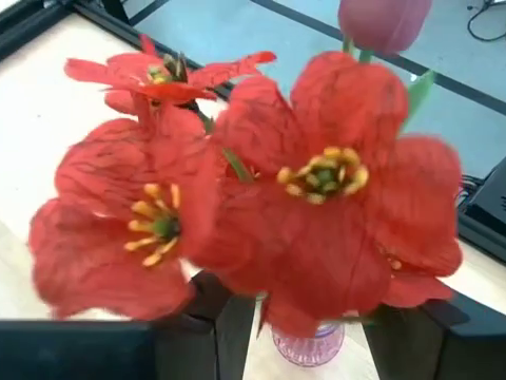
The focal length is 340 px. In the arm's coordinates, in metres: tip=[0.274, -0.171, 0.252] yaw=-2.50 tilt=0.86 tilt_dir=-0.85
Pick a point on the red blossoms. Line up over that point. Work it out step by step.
Red blossoms: pixel (284, 201)
Spot straight below the gripper: (307, 250)
Gap right in the picture ≈ -0.005 m
Gap up in the picture ≈ -0.005 m, after correcting for the viewing angle (in raw pixels, the point is above the landing spot)
Picture right, in the arm's axes = (cos(yaw), sin(yaw)) = (cos(-2.50), sin(-2.50)) = (-0.801, -0.598)
Picture up, in the arm's axes = (-sin(yaw), cos(yaw)) = (0.598, -0.801)
Move = gap right × picture right + gap up × picture up = -0.005 × (-0.801, -0.598) + (-0.005) × (0.598, -0.801) = (0.001, 0.007) m
Goal = tip + move = (0.274, -0.171) + (0.001, 0.007) = (0.275, -0.164) m
Length of the move = √(0.001² + 0.007²) = 0.007 m
Lined up already (within 0.02 m)? 0.007 < 0.02, so yes
